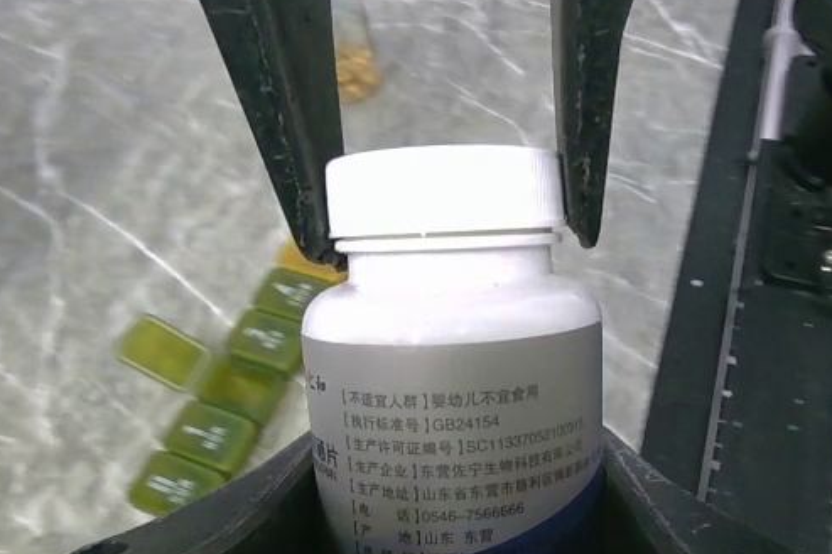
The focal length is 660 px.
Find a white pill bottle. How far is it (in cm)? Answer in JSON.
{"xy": [454, 353], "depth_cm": 8.8}
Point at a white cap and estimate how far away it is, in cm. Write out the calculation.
Location: (412, 190)
Edge pixels: (328, 194), (559, 185)
Span in the image = sqrt((559 - 328)**2 + (194 - 185)**2) = 231 px
Actual span ~ 3.4 cm
Distance from the camera = focal length * actual span / span in the image = 660 * 3.4 / 231 = 9.7 cm
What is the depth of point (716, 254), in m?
0.40
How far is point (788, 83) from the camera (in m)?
0.46
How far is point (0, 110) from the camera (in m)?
0.49
